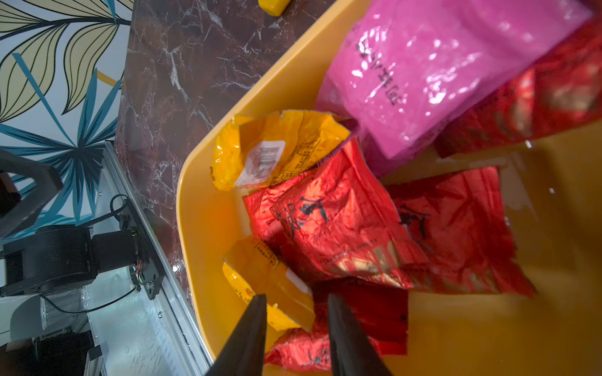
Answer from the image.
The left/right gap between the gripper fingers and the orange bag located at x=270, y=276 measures 14 mm left.
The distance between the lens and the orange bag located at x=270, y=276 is 114 mm.
